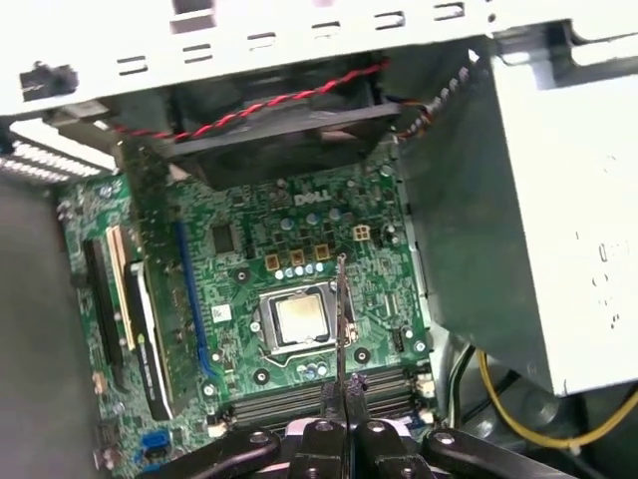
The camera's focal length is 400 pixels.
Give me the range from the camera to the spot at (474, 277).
0.208 m.

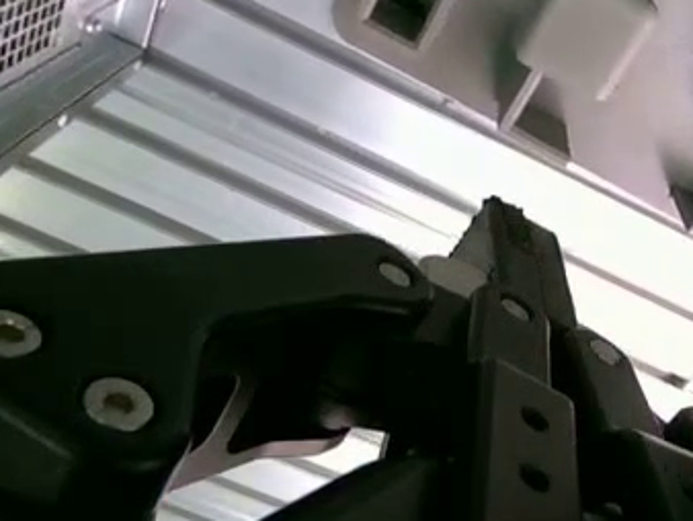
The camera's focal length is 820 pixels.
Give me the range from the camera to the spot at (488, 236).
0.153 m.

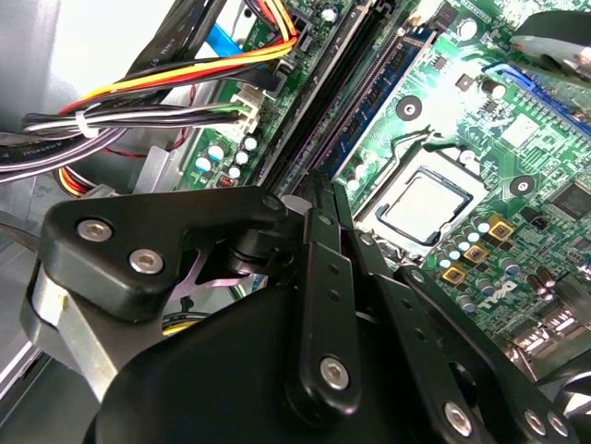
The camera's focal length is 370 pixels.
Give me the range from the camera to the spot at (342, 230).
0.133 m.

